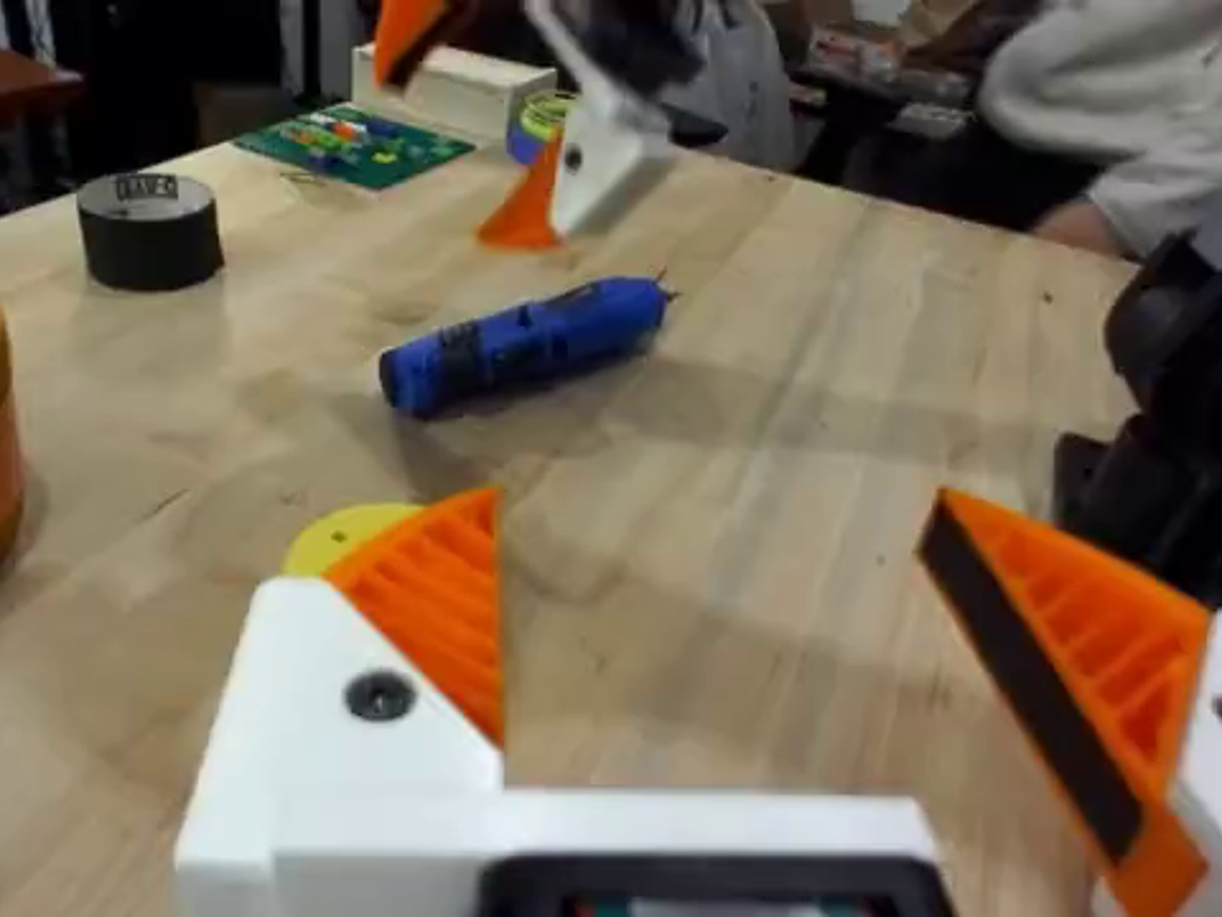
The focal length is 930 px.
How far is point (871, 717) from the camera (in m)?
0.373
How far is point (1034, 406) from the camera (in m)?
0.601
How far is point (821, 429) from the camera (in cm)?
54.9
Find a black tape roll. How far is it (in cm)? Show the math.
Location: (151, 230)
Edge pixels: (81, 239), (218, 223)
Span in pixels = sqrt((218 - 81)**2 + (239 - 223)**2) = 138 px
Real span ~ 8.4 cm
Distance = focal length * real span / span in pixels = 930 * 8.4 / 138 = 56.6 cm
